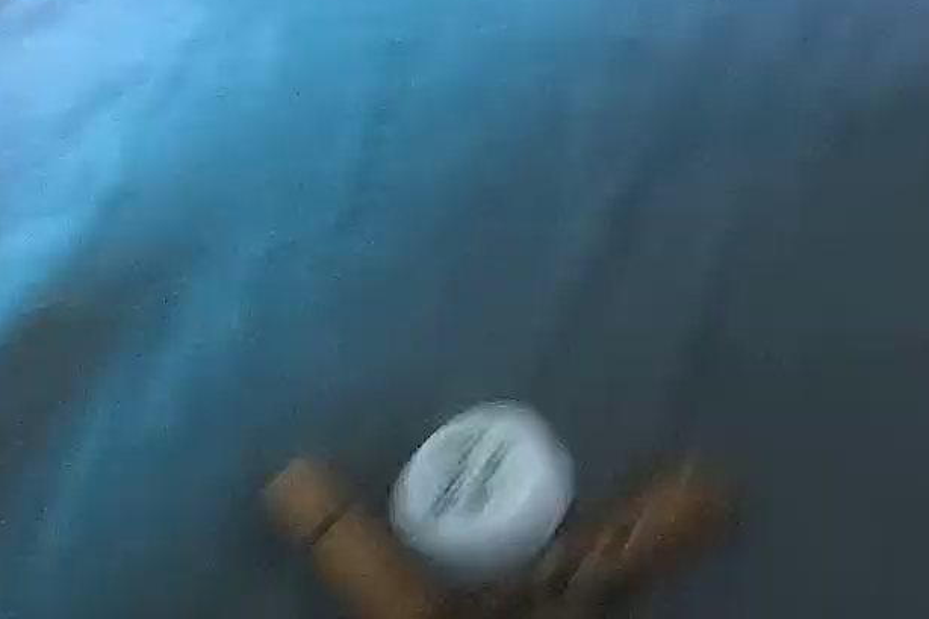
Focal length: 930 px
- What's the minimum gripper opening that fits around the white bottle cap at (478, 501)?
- Approximately 1.3 inches
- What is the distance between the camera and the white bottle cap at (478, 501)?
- Approximately 6.8 inches
